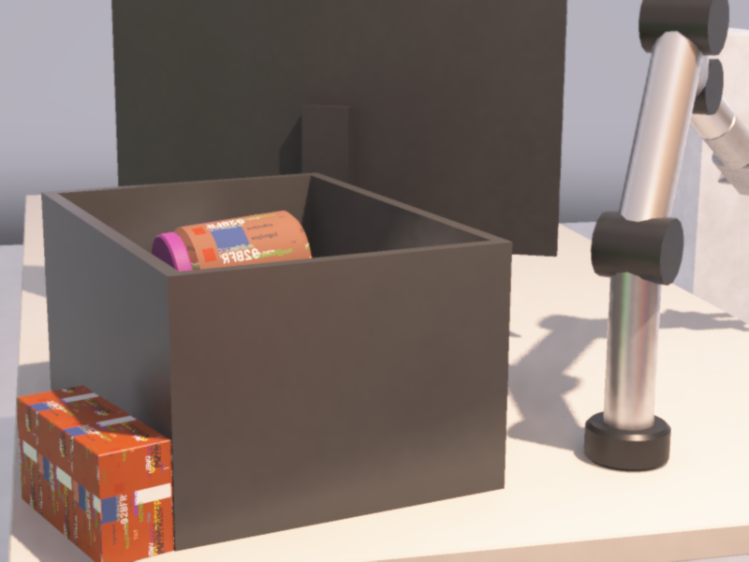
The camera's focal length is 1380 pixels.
- Compare the surface at 443,371 with the monitor near 353,101: which one is closer to the camera?
A: the monitor near 353,101 B: the surface at 443,371
- B
- From this vantage point, how far off is the box near 96,474?
A: 66.6 inches B: 40.4 inches C: 24.5 inches
- B
- Can you tell me whether the surface at 460,372 or the surface at 370,188 is closer to the camera?
A: the surface at 370,188 B: the surface at 460,372
- B
- How far into the scene is the surface at 159,466, counting from the camera?
A: 219.1 inches B: 72.1 inches C: 125.7 inches D: 41.4 inches
- D
- What depth would a depth sensor at the camera report for the surface at 262,379?
A: 86.9 inches B: 20.6 inches C: 42.3 inches
- C
